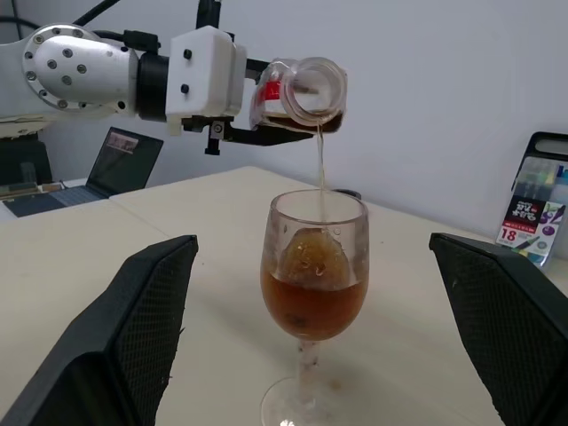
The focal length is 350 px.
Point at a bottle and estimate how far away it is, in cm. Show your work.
Position in the image: (300, 95)
Edge pixels: (296, 130), (302, 60)
Apparent span = sqrt((302 - 296)^2 + (130 - 60)^2) = 70 px
True span: about 4.4 cm
Distance = focal length * true span / apparent span = 350 * 4.4 / 70 = 22.0 cm
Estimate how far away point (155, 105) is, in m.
0.251
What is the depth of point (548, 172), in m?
0.486
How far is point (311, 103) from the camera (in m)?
0.207
